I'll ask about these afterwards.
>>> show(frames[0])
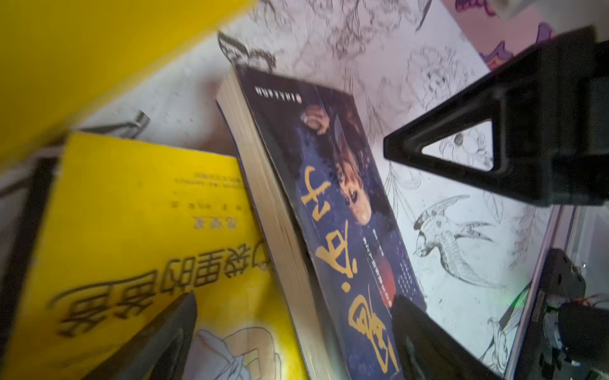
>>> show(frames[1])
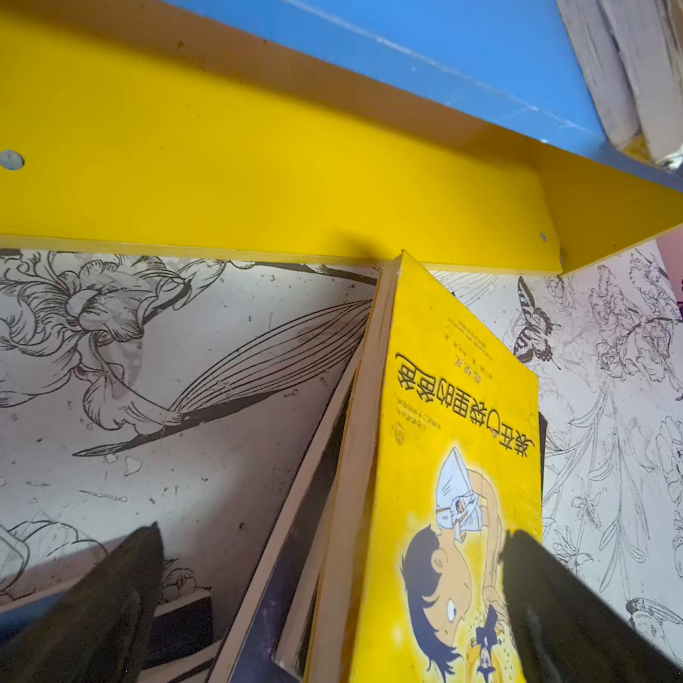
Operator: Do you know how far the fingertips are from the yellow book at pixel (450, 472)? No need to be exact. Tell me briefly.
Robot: About 4 inches straight-line.
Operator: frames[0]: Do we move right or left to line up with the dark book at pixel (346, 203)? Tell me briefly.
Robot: Right, no doubt.
